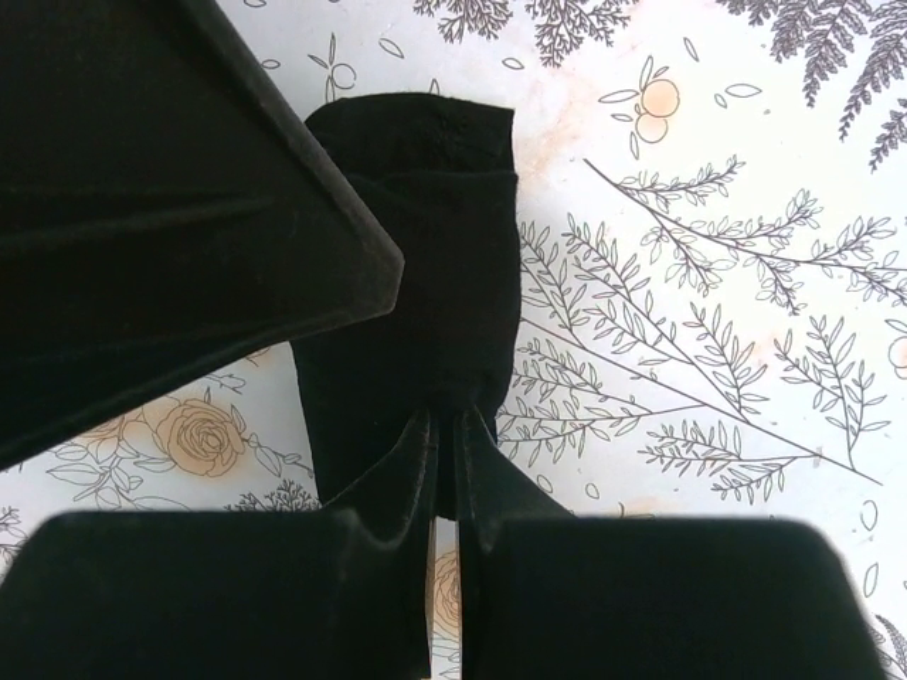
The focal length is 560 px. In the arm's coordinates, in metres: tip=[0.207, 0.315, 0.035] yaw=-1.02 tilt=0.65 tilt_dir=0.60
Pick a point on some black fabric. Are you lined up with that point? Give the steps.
Black fabric: at (427, 159)
Spot straight below the gripper: (453, 391)
Offset right in the picture ≈ -0.006 m
Offset up in the picture ≈ 0.068 m
Picture right, in the arm's axes = (cos(yaw), sin(yaw)) = (cos(-1.02), sin(-1.02)) = (0.523, -0.852)
Picture up, in the arm's axes = (-sin(yaw), cos(yaw)) = (0.852, 0.523)
Move = offset right * picture right + offset up * picture up = -0.006 * (0.523, -0.852) + 0.068 * (0.852, 0.523) = (0.055, 0.041) m
Target = tip + move = (0.207, 0.315) + (0.055, 0.041) = (0.262, 0.356) m
Distance to move = sqrt(0.055^2 + 0.041^2) = 0.069 m
Lined up (within 0.02 m)? 0.069 >= 0.02, so no
